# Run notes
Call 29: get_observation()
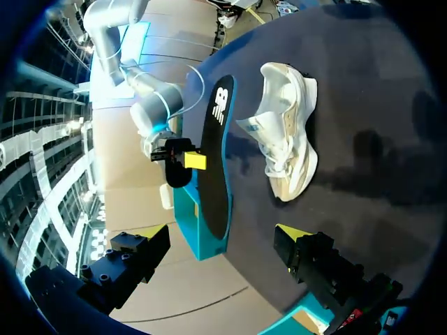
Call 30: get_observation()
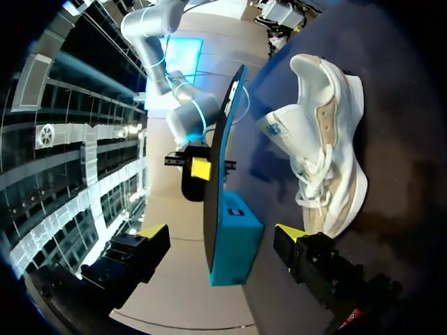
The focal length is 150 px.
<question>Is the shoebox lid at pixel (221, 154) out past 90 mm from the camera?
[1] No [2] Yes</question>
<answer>2</answer>
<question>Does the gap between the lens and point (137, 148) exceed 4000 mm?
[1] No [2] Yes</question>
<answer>2</answer>
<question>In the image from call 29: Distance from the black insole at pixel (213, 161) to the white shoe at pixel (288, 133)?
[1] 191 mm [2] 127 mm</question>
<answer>2</answer>
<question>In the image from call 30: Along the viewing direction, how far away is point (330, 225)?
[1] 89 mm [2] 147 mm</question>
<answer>2</answer>
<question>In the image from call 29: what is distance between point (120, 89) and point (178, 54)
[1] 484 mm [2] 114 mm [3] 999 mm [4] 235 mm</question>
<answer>3</answer>
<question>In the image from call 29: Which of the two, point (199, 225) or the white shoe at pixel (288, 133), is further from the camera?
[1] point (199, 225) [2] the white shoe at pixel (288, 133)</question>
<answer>1</answer>
